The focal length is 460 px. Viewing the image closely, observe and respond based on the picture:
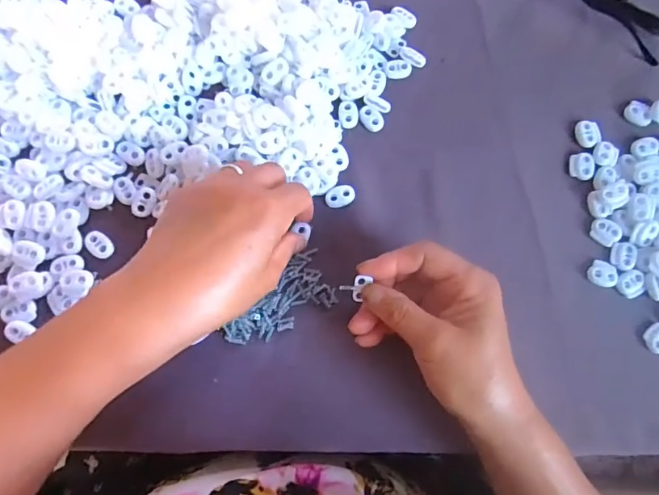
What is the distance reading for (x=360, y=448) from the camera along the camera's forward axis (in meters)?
0.317

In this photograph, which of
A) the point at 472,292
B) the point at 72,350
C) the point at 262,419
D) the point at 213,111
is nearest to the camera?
the point at 72,350

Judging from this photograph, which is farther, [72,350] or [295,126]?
[295,126]

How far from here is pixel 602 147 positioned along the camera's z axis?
1.193 feet

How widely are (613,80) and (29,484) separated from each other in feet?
1.635

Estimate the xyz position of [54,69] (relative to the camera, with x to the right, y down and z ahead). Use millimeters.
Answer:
(-207, -134, 358)

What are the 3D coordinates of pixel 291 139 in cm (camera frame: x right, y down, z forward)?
(-2.8, -8.1, 34.8)

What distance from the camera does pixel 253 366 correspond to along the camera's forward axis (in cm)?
32.8

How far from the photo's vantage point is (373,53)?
1.238 ft

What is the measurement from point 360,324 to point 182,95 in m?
0.227

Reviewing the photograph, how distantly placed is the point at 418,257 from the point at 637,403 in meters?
0.214

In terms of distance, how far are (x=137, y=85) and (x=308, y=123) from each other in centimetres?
13.4

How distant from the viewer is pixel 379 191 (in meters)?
0.360

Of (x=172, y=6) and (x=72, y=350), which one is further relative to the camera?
(x=172, y=6)

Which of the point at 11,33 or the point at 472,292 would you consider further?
the point at 11,33

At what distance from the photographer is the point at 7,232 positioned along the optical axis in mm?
343

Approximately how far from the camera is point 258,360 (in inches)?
12.96

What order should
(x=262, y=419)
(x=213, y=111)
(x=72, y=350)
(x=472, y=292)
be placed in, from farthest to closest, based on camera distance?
(x=213, y=111) > (x=262, y=419) > (x=472, y=292) > (x=72, y=350)

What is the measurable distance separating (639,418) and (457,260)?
203 mm

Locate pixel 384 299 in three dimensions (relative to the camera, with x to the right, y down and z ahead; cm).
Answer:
(3.5, 3.3, 28.6)

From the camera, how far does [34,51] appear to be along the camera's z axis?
1.186 ft

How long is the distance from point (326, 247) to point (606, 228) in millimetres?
218

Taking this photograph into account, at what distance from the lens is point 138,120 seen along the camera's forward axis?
358mm
